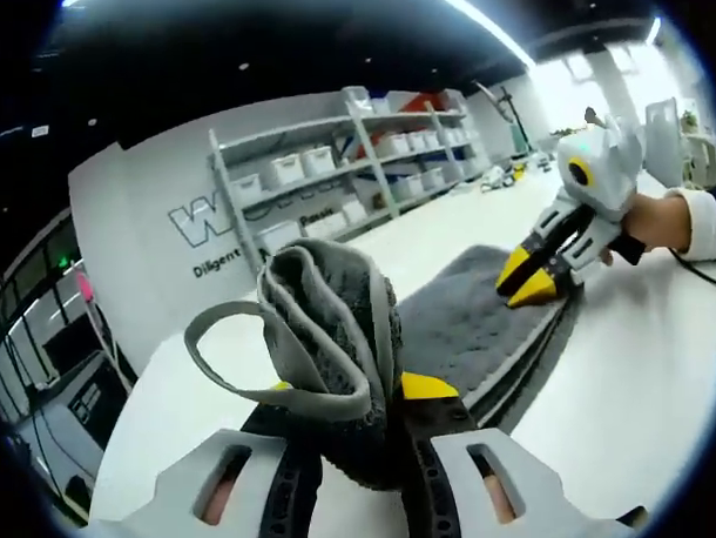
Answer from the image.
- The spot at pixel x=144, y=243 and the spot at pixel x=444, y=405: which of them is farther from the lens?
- the spot at pixel x=144, y=243
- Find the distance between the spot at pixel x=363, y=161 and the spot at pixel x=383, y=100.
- 1.12 metres
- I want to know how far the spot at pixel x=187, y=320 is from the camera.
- 2.00 metres
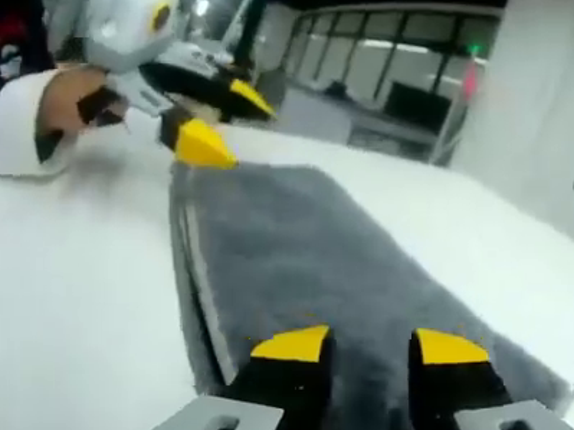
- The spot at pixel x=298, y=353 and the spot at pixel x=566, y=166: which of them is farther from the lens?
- the spot at pixel x=566, y=166
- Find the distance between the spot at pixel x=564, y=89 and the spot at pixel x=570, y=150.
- 0.53 metres
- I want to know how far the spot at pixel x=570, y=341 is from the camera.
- 0.19 metres
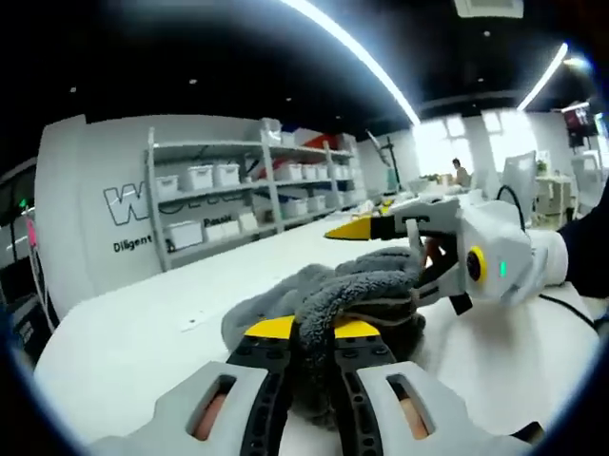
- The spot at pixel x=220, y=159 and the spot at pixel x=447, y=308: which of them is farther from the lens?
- the spot at pixel x=220, y=159
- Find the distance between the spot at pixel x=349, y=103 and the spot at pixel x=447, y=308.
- 4.31 metres
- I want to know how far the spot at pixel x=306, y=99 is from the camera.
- 3.13 metres
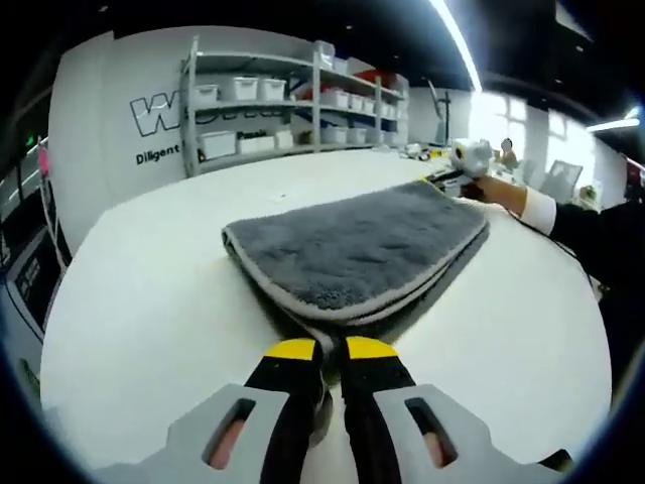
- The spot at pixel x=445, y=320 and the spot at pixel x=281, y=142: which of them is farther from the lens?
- the spot at pixel x=281, y=142
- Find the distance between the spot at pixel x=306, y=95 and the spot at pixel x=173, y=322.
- 3.43 metres
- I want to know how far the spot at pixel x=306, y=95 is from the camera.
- 2.70 metres
